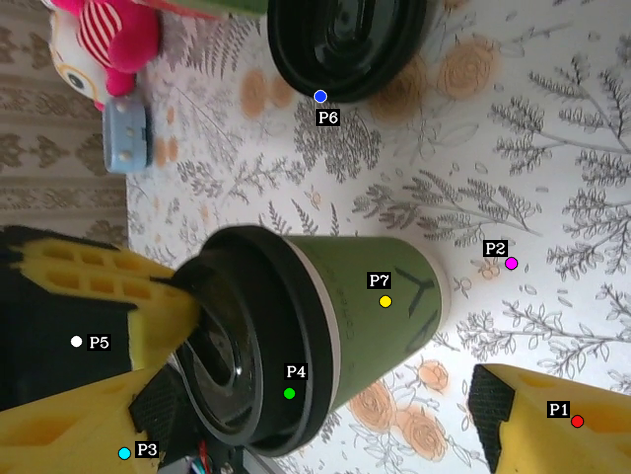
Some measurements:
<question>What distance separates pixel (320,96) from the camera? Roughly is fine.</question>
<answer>approximately 0.21 m</answer>
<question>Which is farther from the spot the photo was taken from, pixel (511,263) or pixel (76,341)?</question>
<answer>pixel (511,263)</answer>
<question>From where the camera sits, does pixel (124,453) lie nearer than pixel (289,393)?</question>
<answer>yes</answer>
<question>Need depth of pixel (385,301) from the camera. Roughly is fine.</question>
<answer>approximately 0.16 m</answer>
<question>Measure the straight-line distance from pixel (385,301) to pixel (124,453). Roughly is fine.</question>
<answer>approximately 0.11 m</answer>
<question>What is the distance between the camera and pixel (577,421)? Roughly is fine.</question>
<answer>approximately 0.07 m</answer>
